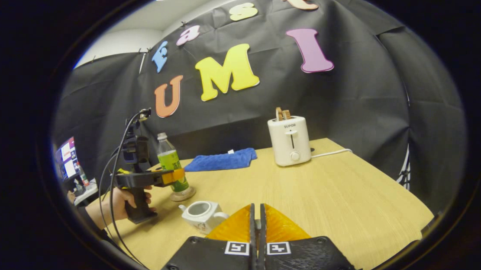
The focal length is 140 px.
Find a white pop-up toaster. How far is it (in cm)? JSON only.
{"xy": [289, 141], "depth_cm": 44.8}
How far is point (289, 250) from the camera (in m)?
0.062
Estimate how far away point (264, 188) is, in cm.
37.4
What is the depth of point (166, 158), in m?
0.327
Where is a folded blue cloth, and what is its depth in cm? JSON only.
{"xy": [221, 160], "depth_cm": 65.1}
